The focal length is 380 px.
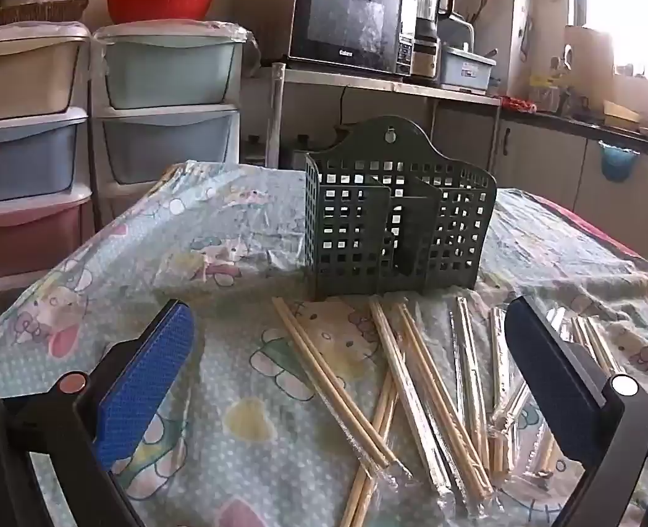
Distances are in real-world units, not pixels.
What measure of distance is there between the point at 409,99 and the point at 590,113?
3.292 feet

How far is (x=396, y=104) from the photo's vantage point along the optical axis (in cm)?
158.1

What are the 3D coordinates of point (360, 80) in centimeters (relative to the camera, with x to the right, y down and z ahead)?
(9.3, -47.4, 90.7)

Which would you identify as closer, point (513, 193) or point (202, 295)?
point (202, 295)

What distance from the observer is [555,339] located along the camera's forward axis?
0.082m

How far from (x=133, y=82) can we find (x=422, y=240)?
651 mm

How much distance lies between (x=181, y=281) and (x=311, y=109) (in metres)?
1.117

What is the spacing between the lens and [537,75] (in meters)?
1.697

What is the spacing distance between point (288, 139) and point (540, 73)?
153.7cm

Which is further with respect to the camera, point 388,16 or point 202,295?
point 388,16

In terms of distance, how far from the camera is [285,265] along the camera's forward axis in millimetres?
396

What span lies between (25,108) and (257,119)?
77.6cm

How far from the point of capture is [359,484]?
6.97 inches

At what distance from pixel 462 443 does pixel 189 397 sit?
16.7cm

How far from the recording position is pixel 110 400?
0.068m

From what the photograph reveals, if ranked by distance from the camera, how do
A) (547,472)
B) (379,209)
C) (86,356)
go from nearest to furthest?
(547,472), (86,356), (379,209)

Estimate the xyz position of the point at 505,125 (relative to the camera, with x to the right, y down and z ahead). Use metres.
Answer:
(0.819, -0.601, 1.492)

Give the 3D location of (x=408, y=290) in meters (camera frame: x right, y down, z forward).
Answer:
(0.082, 0.028, 0.368)

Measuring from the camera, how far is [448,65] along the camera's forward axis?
48.63 inches

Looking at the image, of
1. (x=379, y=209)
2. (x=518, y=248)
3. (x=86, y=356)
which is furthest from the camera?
(x=518, y=248)

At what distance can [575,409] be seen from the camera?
0.066 meters

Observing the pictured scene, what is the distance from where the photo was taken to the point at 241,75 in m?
0.820

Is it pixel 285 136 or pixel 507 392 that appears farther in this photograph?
pixel 285 136
